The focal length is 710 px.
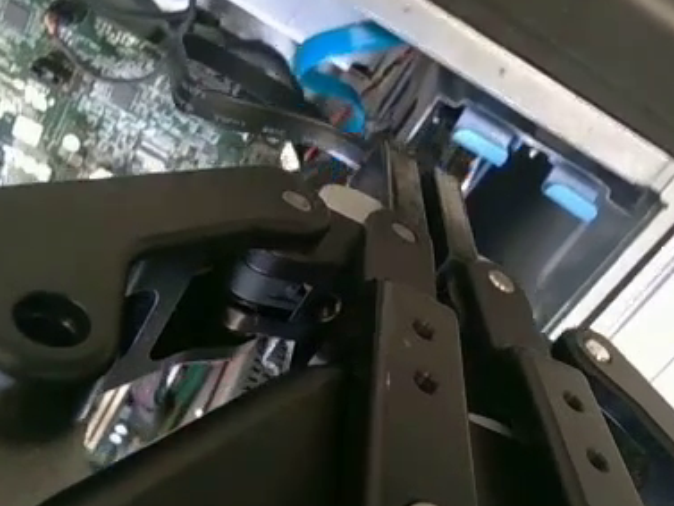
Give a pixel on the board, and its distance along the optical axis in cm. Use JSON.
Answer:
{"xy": [122, 115], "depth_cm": 35.4}

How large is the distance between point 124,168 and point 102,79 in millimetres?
47

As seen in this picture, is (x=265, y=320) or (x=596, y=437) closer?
(x=596, y=437)

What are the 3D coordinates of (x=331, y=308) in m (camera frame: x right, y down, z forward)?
(-0.001, 0.009, 0.115)

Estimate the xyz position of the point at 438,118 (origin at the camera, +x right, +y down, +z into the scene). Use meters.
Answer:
(0.029, -0.038, 0.197)

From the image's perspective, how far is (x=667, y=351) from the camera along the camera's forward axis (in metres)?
0.405

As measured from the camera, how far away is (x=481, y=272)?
0.421 feet

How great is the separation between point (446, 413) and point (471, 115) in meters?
0.125

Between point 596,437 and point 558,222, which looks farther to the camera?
point 558,222

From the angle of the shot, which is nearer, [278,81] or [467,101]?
[467,101]

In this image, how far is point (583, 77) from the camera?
0.548ft

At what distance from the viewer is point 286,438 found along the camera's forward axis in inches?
3.15

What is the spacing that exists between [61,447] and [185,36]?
270mm

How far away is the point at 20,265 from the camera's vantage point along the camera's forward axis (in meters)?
0.077

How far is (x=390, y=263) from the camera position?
11.4 centimetres

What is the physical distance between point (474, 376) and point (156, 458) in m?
0.055

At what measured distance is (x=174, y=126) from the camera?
0.353m

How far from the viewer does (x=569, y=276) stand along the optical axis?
0.222 meters
